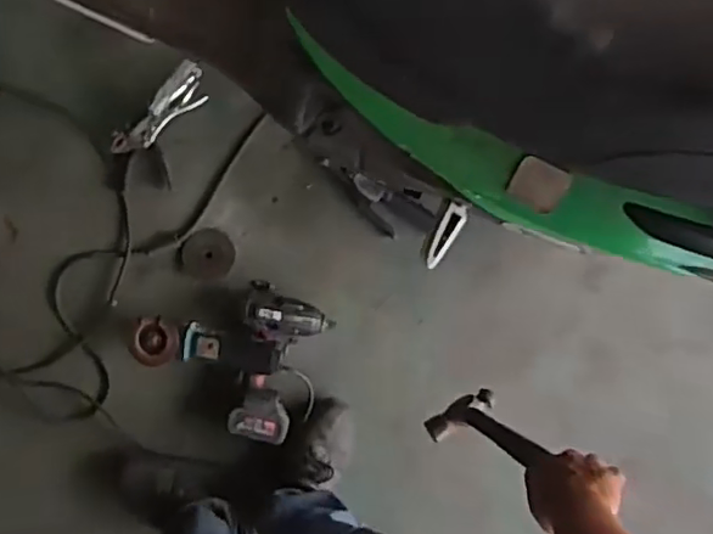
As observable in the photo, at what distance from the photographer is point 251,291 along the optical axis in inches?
49.75

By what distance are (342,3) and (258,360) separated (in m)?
0.752

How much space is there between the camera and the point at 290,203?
1293 millimetres

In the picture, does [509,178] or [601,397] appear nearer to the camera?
[509,178]

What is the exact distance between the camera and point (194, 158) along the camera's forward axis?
126.1 cm

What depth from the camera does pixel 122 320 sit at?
1249 mm

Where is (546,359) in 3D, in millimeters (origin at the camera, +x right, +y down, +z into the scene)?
(328, 165, 1335)

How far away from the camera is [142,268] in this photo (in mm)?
1262

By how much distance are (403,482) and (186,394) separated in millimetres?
433

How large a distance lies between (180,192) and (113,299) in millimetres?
234

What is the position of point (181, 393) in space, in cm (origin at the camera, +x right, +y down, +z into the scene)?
(-32.8, 23.3, 126.2)

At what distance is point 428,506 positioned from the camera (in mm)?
1332

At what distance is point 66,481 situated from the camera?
4.117 ft

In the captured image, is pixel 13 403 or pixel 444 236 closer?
pixel 444 236

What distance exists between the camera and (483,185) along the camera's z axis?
2.460ft

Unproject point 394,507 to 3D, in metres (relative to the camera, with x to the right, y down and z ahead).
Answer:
(0.059, 0.444, 1.333)

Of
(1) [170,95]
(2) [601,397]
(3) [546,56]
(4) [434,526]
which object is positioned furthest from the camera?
(2) [601,397]

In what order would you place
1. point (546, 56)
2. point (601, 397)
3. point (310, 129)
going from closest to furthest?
point (546, 56), point (310, 129), point (601, 397)

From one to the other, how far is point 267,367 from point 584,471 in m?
0.667

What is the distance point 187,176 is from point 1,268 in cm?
39.1

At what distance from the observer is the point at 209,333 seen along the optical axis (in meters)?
1.225

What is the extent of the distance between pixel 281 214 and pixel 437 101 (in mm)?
643
